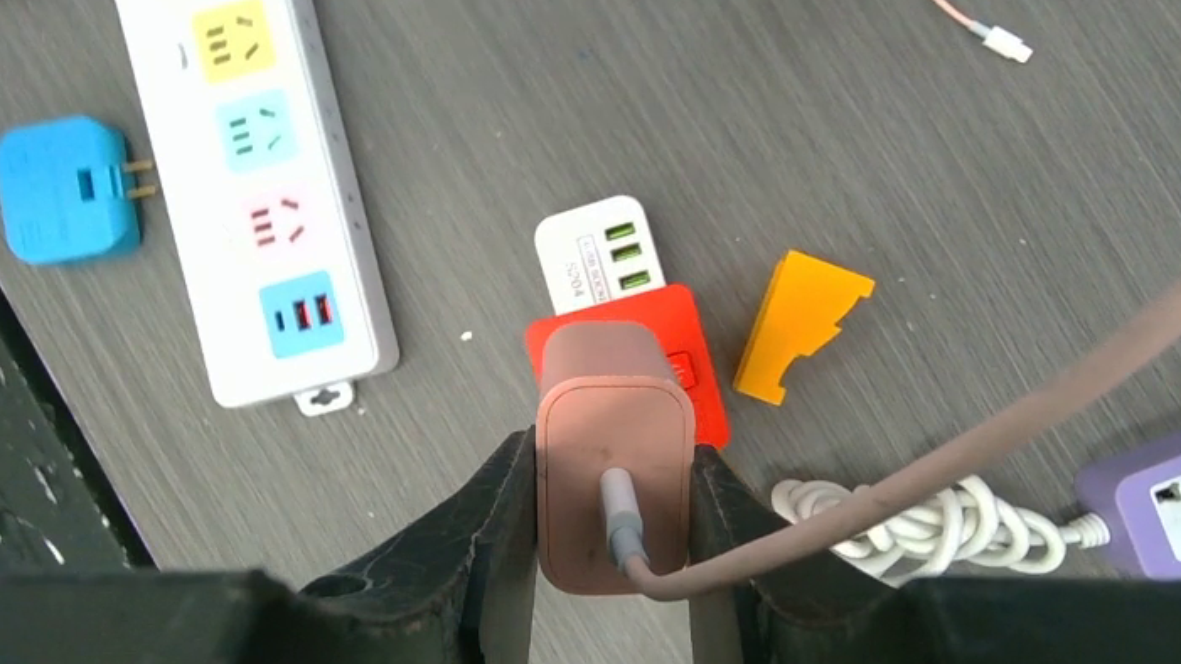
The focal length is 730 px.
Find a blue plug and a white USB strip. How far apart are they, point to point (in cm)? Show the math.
Blue plug: at (63, 169), depth ≈ 33.7 cm
White USB strip: at (218, 22), depth ≈ 31.9 cm
Difference across the image ≈ 10.2 cm
Depth difference = 33.7 − 31.9 = 1.8 cm
Straight-line distance = √(difference across the image² + depth difference²) = √(10.2² + 1.8²) = 10.4 cm
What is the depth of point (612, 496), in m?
0.123
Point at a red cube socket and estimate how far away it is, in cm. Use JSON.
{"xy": [659, 309], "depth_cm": 25.0}
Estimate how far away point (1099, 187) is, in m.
0.330
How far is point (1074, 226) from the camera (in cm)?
33.1
